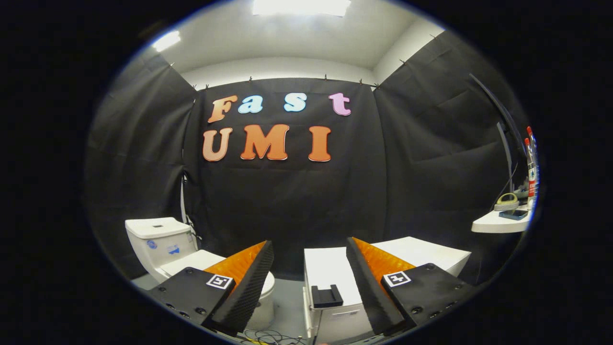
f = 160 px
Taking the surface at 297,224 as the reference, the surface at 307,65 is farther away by 26.6 centimetres.
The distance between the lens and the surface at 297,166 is 115.8 centimetres.
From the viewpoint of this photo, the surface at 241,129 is 118.2 centimetres away.
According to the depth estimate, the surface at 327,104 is 120.8 centimetres from the camera.
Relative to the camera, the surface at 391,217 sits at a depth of 110.8 centimetres.
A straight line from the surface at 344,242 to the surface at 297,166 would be 77.7 centimetres long.
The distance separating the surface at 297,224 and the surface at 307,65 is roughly 195.4 centimetres.
